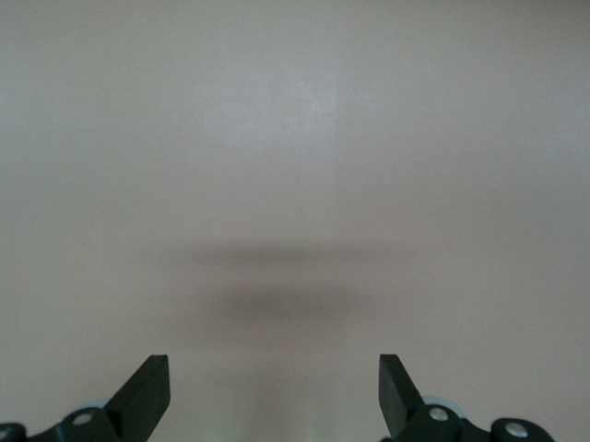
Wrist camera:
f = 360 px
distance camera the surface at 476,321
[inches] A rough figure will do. Depth: 24 in.
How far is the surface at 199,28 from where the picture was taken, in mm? It's 527 mm away.
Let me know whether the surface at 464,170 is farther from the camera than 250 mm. Yes.
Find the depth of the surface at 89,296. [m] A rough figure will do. 0.60 m or so.
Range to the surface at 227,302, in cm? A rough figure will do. That's 60 cm.
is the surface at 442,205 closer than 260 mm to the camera No.
